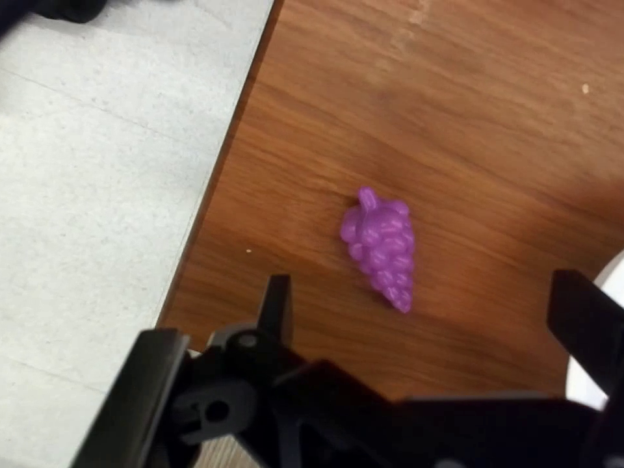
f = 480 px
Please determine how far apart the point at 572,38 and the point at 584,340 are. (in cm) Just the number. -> 21.8
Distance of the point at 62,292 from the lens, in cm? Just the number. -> 108.7
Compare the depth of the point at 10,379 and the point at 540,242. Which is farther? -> point at 10,379
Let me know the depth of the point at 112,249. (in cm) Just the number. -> 106.5
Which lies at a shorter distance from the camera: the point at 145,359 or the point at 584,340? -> point at 145,359
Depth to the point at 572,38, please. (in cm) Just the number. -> 27.6
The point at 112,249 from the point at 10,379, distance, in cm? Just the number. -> 39.5
